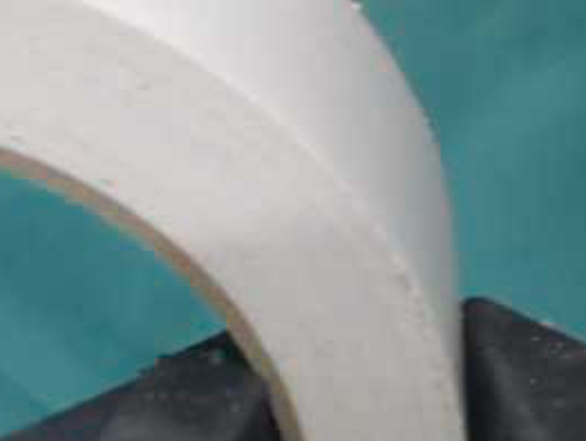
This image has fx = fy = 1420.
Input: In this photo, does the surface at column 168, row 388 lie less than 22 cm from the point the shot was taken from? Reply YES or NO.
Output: YES
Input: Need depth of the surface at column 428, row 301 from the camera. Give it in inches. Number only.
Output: 4.6
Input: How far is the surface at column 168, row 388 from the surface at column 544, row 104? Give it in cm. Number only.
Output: 26.6
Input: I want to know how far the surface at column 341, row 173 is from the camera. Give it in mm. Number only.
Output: 112
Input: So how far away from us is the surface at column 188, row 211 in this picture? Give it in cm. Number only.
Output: 11.4
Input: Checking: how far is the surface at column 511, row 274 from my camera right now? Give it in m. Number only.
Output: 0.368
